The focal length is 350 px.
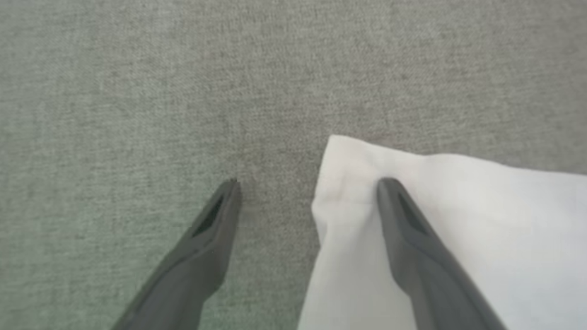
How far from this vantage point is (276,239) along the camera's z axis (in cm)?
8.5

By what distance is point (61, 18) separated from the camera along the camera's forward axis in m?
0.109

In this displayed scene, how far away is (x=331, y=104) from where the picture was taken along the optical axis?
0.094 m

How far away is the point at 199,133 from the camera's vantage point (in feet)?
0.320

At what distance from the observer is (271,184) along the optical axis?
0.089 metres

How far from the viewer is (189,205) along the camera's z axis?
0.305ft

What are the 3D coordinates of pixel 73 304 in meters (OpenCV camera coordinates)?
(-0.056, 0.036, 0.086)

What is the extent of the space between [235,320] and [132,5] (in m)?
0.099

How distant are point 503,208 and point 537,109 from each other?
0.029 meters

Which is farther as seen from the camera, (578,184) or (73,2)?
(73,2)

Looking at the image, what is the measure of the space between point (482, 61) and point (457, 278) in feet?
0.205

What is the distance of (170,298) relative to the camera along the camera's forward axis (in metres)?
0.067

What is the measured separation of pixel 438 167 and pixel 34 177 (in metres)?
0.111

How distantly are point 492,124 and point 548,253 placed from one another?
4.0cm

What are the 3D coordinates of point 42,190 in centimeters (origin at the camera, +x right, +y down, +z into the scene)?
(-6.9, 0.7, 9.4)

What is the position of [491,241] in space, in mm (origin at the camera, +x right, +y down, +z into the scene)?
(56, 22, 93)

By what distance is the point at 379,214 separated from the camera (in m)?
0.094

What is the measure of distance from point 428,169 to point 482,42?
4.1 cm

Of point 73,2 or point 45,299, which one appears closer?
point 45,299

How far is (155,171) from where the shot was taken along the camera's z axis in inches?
3.73
